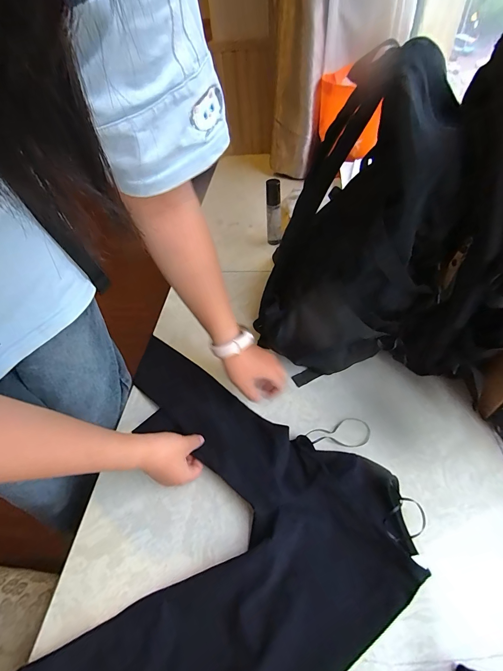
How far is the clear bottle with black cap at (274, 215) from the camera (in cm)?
82.6
